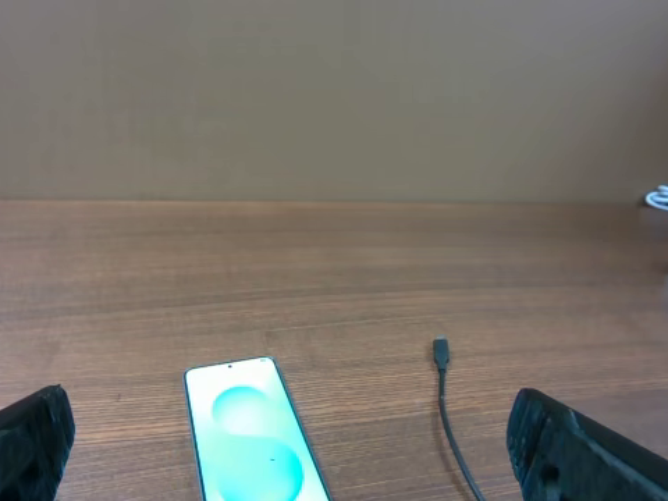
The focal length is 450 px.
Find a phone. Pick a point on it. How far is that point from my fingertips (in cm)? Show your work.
Where the fingertips would meet: at (292, 411), depth: about 9.5 cm
Phone: at (238, 436), depth: about 28.1 cm
Forward = object depth - fingertip depth = 28.1 - 9.5 = 18.6 cm
Right of the fingertips: about -3.6 cm
Down from the fingertips: about 8.1 cm
Distance = sqrt(forward^2 + right^2 + down^2) = sqrt(18.6^2 + (-3.6)^2 + 8.1^2) = 20.6 cm
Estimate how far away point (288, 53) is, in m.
0.545
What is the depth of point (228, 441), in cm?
27.6
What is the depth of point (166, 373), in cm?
33.7
